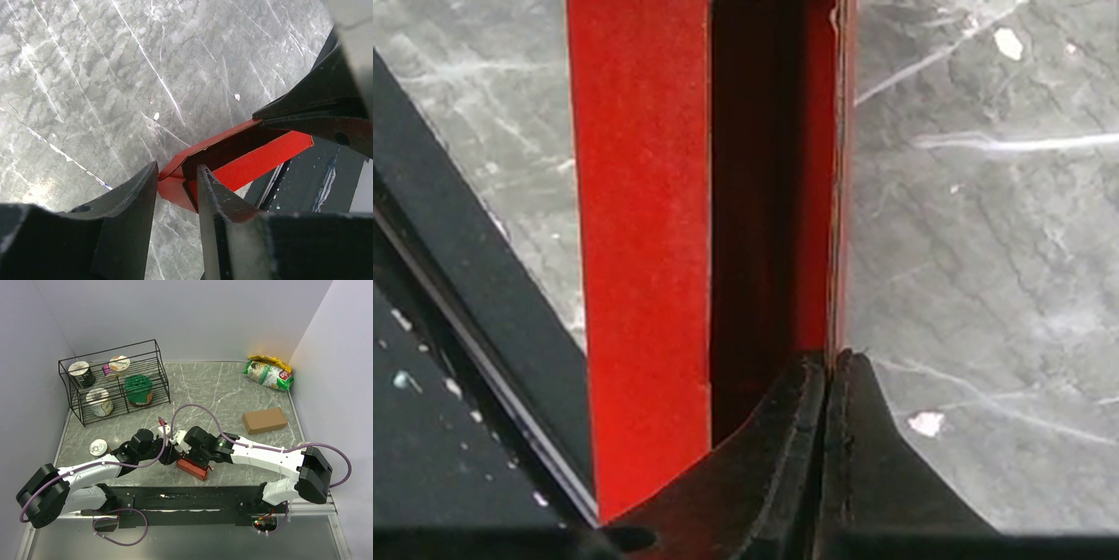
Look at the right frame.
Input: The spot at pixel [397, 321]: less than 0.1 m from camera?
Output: no
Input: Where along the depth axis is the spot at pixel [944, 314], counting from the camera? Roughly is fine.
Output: 24 cm
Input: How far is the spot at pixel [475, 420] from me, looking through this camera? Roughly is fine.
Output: 26 cm
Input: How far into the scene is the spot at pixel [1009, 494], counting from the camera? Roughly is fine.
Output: 26 cm
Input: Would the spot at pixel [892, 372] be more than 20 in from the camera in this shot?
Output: no
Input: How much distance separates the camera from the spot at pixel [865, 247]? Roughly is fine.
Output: 23 cm
